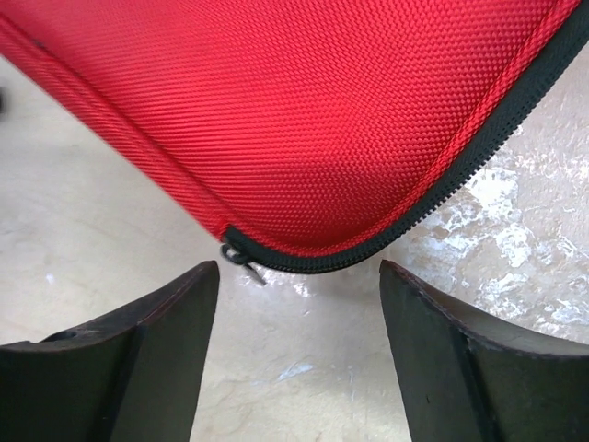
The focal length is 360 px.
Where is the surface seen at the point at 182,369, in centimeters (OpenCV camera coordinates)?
(-3.5, 4.2, 10.6)

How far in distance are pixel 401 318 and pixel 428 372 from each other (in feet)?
0.09

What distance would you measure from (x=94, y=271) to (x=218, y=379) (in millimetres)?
116

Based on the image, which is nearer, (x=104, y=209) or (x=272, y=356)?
(x=272, y=356)

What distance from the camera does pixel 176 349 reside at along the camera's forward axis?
0.10 metres

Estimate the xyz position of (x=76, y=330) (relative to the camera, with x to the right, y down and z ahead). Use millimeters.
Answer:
(-50, 23, 80)

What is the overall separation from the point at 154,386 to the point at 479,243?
167mm

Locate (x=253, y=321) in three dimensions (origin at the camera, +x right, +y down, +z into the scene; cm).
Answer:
(-3.0, 5.9, 22.4)

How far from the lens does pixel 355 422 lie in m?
0.21

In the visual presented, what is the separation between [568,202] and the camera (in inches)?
6.94

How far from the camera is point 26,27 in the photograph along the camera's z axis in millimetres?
139

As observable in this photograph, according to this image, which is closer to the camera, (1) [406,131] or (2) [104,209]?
(1) [406,131]

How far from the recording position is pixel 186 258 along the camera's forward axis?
0.23m

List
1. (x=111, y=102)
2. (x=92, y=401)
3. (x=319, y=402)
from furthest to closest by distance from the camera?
(x=319, y=402), (x=111, y=102), (x=92, y=401)

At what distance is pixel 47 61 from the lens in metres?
0.14

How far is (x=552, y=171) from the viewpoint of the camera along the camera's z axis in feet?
0.58

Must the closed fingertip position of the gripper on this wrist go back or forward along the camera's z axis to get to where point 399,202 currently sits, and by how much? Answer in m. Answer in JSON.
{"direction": "back", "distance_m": 0.037}

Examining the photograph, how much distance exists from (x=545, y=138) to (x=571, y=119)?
0.01 metres

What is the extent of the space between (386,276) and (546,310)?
0.337 feet

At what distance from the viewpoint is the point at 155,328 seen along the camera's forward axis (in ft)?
0.28

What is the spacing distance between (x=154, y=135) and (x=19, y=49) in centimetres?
6.9

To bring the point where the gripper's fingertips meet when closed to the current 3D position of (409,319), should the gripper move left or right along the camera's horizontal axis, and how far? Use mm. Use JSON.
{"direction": "right", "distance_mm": 34}

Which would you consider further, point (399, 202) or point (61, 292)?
point (61, 292)

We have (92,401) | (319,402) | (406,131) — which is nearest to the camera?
(92,401)

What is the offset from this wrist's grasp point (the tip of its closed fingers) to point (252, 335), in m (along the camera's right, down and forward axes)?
(-0.029, 0.050, 0.076)

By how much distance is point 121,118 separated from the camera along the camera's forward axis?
0.13 metres

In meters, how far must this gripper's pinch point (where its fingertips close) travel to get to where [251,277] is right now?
0.08
